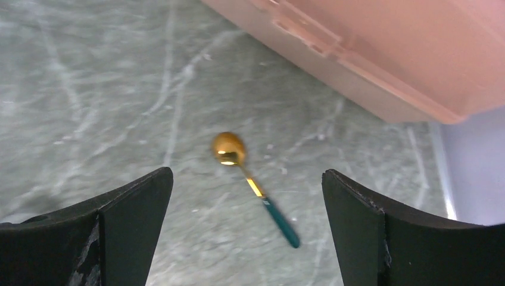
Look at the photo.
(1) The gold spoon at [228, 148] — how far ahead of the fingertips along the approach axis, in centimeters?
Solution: Still 12.9cm.
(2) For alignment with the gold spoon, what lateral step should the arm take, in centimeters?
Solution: 3.1cm left, roughly.
